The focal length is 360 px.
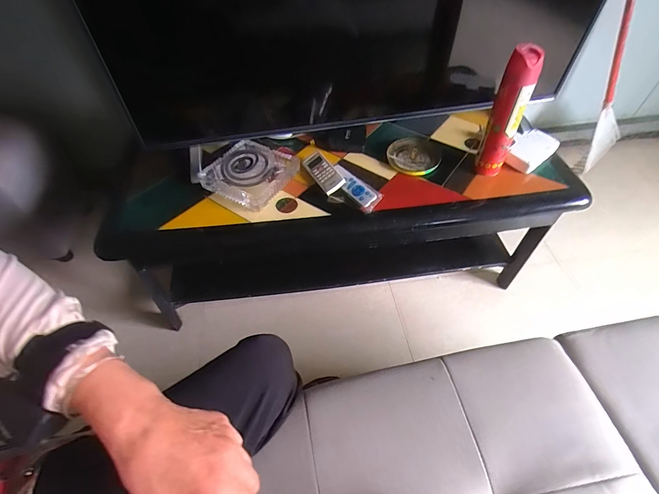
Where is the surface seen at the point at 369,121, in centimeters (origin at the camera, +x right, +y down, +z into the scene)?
(11.2, -35.2, 101.2)

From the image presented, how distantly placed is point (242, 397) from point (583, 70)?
5.986 ft

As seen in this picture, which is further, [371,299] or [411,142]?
[371,299]

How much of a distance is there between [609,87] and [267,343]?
170.9 cm

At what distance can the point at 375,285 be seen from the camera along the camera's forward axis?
1.17m

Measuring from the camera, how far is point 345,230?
0.81m

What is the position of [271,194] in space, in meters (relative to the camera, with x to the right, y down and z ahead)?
(-0.136, -0.123, 0.849)

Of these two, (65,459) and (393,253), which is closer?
(65,459)

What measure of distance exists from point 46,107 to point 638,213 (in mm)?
2108

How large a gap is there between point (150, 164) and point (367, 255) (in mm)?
897

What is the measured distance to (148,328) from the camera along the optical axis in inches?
43.65

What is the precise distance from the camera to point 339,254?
0.91m

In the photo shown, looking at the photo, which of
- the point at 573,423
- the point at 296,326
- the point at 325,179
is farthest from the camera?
the point at 296,326

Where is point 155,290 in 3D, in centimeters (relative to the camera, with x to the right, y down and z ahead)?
(-46.4, 11.6, 96.6)

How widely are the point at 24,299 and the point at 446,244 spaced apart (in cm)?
86.5

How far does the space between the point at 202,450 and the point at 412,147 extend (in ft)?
2.86

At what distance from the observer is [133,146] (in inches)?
50.63

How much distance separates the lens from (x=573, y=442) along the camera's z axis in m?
0.49

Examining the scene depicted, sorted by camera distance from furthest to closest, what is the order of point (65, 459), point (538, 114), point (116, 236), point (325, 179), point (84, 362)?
1. point (538, 114)
2. point (325, 179)
3. point (116, 236)
4. point (65, 459)
5. point (84, 362)

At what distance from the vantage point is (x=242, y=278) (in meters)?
0.94

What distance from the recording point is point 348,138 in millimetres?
1014

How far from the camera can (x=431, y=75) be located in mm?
1184

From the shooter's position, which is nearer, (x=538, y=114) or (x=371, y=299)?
(x=371, y=299)
